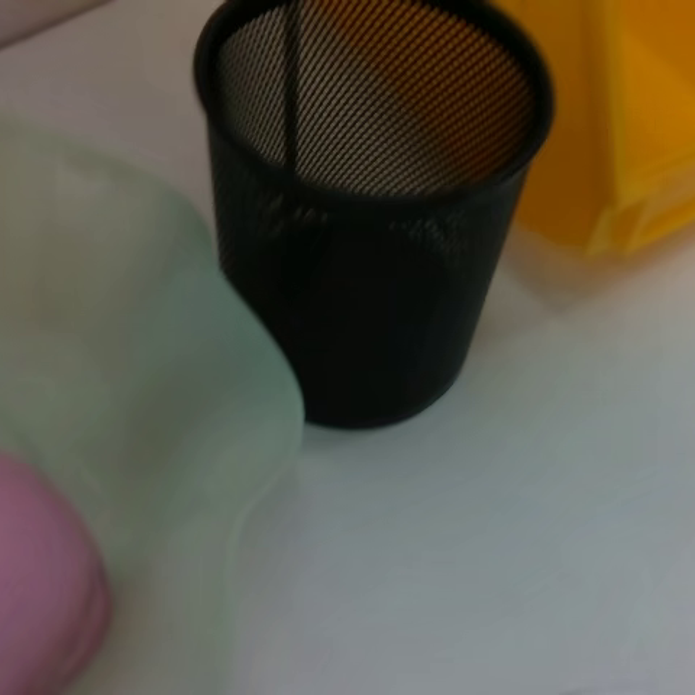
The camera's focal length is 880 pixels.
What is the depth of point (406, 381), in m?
0.26
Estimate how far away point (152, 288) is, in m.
0.24
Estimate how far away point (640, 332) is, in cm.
30.4
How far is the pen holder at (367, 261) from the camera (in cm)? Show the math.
True size ~ 7.5 cm
Edge pixels: (215, 215), (513, 215)
Size in the image = 513 - 215 = 298 px
Depth = focal length * true size / size in the image = 880 * 7.5 / 298 = 22.1 cm
